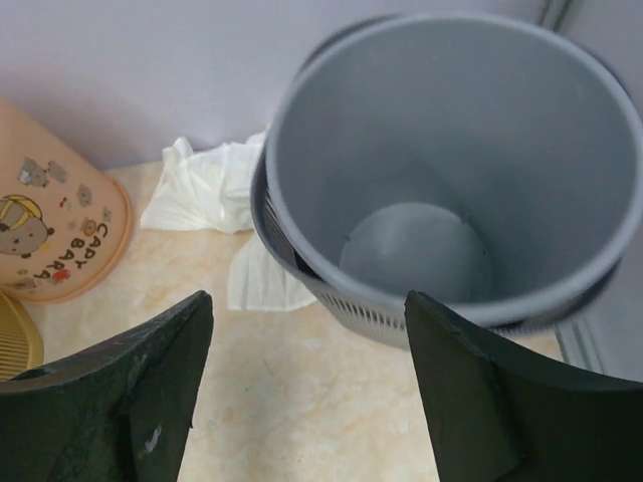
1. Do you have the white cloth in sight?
Yes.
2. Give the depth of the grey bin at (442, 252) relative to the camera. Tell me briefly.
Around 20 in.
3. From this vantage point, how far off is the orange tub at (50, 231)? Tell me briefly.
The orange tub at (50, 231) sits about 20 in away.
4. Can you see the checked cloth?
No.
